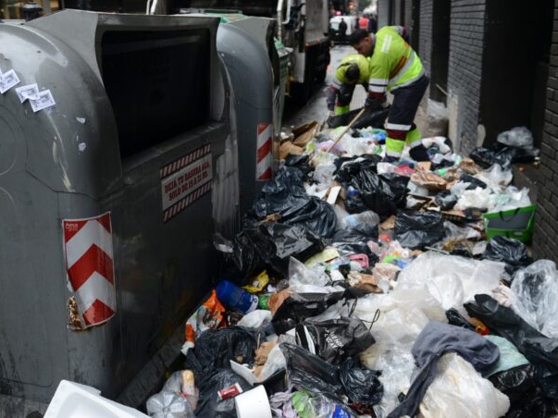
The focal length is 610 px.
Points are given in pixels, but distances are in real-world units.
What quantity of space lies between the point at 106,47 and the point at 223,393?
5.22 feet

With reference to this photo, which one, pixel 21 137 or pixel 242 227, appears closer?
pixel 21 137

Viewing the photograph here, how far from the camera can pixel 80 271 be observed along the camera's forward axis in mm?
2215

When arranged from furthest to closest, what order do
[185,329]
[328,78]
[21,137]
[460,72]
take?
1. [328,78]
2. [460,72]
3. [185,329]
4. [21,137]

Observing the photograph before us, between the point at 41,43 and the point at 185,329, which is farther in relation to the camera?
the point at 185,329

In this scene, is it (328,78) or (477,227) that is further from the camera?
(328,78)

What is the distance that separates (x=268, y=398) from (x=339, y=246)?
1.81m

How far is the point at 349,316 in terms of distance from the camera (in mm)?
3230

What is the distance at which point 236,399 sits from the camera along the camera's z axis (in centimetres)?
262

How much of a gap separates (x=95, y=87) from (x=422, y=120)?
846 cm

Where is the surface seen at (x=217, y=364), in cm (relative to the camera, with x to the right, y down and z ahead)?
(-30, 77, 298)

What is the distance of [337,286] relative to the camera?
3734mm

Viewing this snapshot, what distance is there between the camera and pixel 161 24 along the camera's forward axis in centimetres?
263

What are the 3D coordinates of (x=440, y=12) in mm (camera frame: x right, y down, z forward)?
(2893, -3514, 10869)

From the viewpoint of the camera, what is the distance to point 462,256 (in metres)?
4.36

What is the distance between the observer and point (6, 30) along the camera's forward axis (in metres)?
2.14

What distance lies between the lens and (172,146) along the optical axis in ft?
9.37

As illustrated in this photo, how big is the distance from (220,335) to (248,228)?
0.95 m

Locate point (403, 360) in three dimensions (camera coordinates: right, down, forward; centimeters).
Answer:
(61, 75, 301)

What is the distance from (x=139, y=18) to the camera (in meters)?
2.43

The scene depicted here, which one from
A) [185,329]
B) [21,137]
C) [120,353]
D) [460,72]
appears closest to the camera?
[21,137]

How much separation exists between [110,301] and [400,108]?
5.23 meters

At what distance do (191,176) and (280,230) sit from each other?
3.47ft
